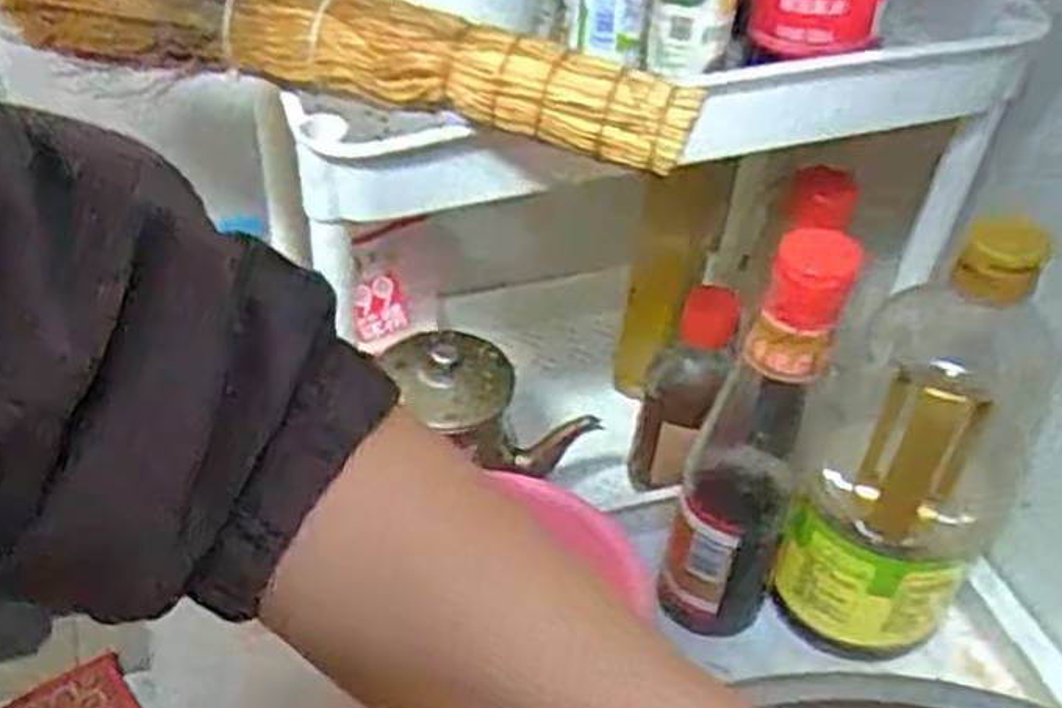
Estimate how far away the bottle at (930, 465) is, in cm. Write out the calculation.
Edges: (1008, 216), (844, 657)
Real size ~ 24.2 cm
Size in pixels = sqrt((1008 - 844)**2 + (657 - 216)**2) = 471 px
Focal length ~ 1070 px
Depth = focal length * real size / size in pixels = 1070 * 24.2 / 471 = 55.0 cm
